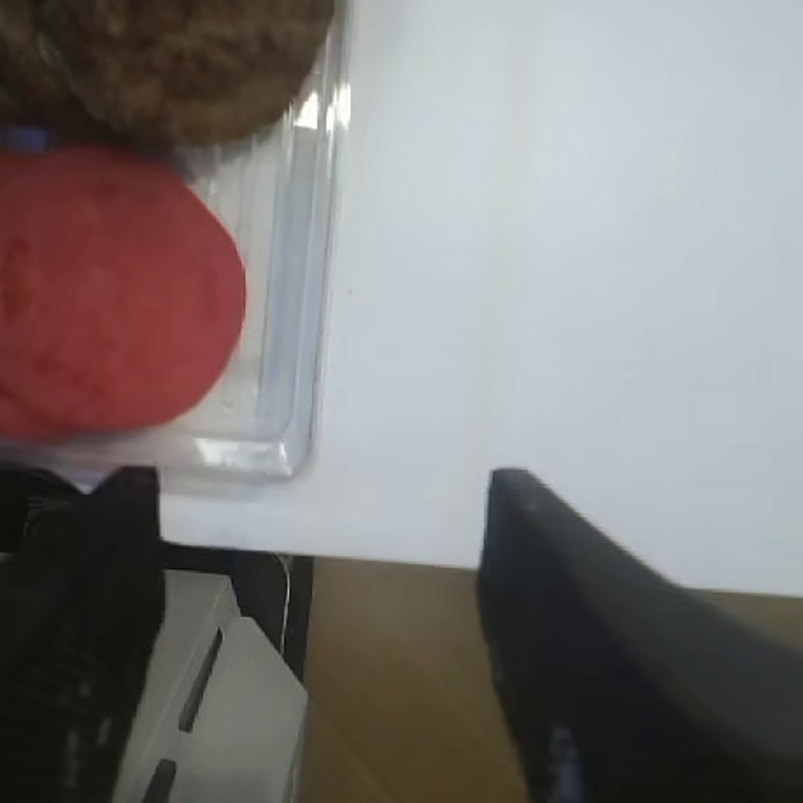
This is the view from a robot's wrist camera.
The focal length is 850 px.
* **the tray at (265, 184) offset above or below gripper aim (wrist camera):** 1.9 centimetres up.
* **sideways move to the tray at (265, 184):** 1.8 centimetres to the left.
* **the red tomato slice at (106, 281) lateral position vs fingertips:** 6.1 centimetres to the left.
